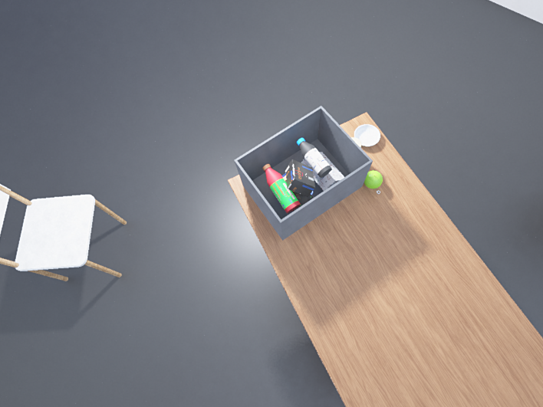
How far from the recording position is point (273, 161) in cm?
145.5

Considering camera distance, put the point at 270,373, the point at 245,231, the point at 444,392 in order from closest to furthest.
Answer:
the point at 444,392 < the point at 270,373 < the point at 245,231

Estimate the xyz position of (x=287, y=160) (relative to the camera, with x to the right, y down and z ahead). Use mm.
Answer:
(71, -187, 1506)

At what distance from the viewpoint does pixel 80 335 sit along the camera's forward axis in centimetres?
220.5

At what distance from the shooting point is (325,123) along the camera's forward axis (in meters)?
1.38

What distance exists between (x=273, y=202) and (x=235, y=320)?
42.58 inches

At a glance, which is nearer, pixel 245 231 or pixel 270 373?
pixel 270 373

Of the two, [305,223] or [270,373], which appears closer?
[305,223]

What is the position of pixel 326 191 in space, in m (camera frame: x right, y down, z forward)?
(0.190, -0.043, 1.205)

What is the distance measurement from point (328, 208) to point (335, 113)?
1.52 meters

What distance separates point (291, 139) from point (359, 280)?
606 mm

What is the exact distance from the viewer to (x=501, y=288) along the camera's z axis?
1.26m

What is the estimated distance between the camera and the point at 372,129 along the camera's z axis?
1.52 m

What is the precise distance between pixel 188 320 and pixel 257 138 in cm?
141.1

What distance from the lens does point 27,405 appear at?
206.9cm

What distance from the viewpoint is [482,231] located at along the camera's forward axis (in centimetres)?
229.5

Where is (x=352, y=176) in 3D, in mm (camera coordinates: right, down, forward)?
(288, -96, 1242)

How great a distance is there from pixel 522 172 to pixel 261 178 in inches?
79.38

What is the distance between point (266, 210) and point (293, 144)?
12.97 inches

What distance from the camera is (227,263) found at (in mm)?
2322

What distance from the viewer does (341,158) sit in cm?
143.4

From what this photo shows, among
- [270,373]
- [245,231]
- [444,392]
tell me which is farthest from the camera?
[245,231]

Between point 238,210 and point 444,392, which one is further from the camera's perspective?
point 238,210
